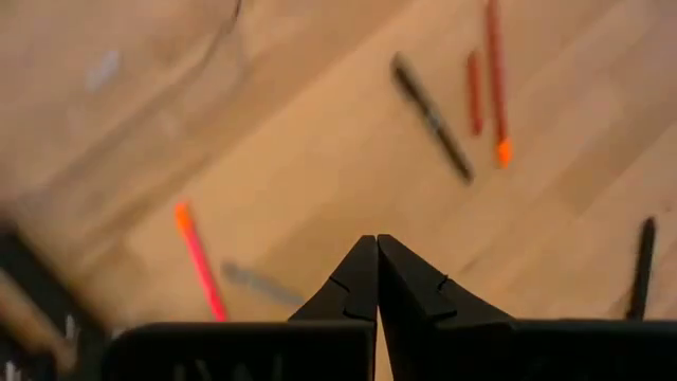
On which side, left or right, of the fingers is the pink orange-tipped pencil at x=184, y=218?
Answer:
It's left for the pink orange-tipped pencil at x=184, y=218.
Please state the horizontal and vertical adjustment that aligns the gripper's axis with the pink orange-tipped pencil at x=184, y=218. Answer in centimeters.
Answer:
Move the gripper 15.6 centimeters left and 7.3 centimeters down.
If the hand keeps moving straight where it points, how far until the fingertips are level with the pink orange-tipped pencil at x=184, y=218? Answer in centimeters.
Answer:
Around 19.1 centimeters forward.
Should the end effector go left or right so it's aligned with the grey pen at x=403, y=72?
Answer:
Right, no doubt.
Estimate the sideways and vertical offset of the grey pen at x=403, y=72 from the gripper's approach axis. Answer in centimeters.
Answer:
In the end effector's frame, pointing the fingers straight at the grey pen at x=403, y=72 calls for a shift of 5.1 centimeters right and 5.3 centimeters up.
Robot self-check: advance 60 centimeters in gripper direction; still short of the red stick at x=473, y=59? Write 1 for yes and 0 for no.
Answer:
0
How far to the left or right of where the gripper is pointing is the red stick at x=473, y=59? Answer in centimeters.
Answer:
That's 12.5 centimeters right.
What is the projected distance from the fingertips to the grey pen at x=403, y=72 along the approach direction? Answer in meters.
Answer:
0.270 meters more.
